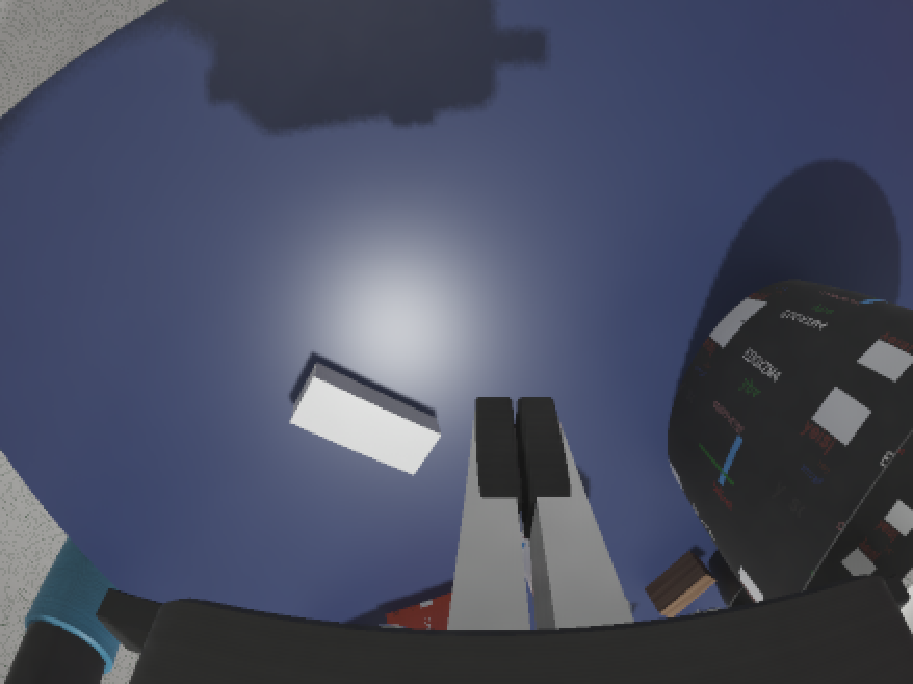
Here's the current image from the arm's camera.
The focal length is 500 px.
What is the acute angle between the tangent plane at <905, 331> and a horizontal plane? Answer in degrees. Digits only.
88
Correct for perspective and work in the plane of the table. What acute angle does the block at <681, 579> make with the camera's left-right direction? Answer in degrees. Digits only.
47
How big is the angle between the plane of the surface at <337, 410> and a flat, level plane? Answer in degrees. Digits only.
0
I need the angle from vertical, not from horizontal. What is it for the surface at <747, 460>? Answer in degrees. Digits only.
4
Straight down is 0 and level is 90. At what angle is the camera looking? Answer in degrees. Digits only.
25
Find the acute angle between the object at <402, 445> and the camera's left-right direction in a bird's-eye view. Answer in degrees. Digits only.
32
